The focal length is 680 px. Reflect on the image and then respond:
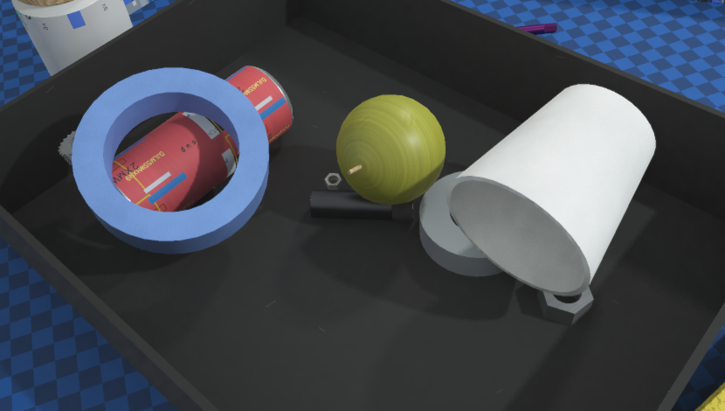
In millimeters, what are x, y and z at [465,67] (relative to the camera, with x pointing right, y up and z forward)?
(74, 99, 491)

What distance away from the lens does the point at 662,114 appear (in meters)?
0.402

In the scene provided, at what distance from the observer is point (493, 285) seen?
0.402 metres

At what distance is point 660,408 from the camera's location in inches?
10.81

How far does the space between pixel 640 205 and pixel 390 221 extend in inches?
6.24

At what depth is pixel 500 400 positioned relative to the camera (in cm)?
35.6

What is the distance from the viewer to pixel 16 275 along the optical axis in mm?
434

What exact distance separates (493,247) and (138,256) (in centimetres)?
22.2

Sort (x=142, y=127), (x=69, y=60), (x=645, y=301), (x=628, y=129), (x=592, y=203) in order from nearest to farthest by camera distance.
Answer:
1. (x=592, y=203)
2. (x=628, y=129)
3. (x=645, y=301)
4. (x=69, y=60)
5. (x=142, y=127)

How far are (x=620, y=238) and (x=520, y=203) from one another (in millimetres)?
73

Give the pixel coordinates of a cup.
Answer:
[563,178]

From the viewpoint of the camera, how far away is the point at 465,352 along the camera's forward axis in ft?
1.230

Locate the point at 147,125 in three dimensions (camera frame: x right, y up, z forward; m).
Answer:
(-0.162, 0.060, 0.513)

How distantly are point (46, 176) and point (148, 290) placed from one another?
0.126 meters

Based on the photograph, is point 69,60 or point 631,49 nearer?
point 69,60

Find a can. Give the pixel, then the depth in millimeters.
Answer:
(196, 149), 427 millimeters

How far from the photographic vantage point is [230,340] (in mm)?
390

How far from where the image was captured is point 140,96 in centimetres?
40.0

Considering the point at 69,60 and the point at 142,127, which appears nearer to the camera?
the point at 69,60
